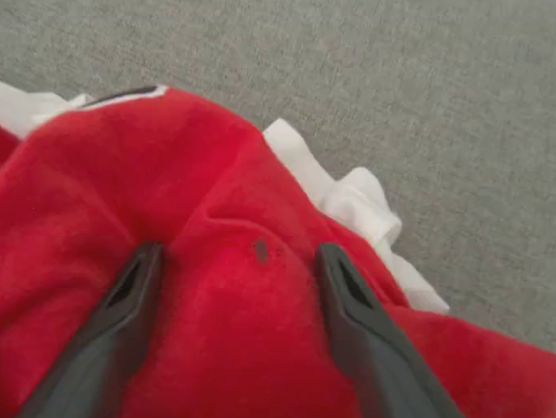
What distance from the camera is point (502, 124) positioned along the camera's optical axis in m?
0.19

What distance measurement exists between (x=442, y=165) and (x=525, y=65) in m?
0.08

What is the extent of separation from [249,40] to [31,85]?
0.09 m

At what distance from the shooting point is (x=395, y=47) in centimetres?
18.9

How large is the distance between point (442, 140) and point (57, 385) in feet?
0.54

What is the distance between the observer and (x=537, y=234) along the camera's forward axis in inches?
6.73

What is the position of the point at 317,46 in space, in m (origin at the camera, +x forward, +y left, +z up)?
(0.179, -0.017, 0.073)

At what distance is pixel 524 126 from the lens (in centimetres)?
18.9

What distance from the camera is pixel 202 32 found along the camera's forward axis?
17.0cm

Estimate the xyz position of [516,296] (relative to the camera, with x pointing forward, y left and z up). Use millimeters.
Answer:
(160, -90, -33)

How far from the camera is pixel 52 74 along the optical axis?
149 mm

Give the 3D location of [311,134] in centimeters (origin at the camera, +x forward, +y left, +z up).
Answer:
(16.3, -1.3, 3.0)

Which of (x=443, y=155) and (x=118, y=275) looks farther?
(x=443, y=155)

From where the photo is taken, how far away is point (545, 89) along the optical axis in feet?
0.66

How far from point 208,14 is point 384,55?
82 millimetres

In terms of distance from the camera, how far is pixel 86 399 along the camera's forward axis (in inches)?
2.57

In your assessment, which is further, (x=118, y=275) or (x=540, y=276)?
(x=540, y=276)

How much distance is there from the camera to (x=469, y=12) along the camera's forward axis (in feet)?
0.69

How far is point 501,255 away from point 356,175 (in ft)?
0.22

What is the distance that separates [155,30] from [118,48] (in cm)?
1.8

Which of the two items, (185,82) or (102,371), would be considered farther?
(185,82)

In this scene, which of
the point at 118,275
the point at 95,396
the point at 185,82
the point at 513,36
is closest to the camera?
the point at 95,396

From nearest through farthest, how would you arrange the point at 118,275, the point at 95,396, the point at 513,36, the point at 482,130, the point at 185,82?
the point at 95,396
the point at 118,275
the point at 185,82
the point at 482,130
the point at 513,36
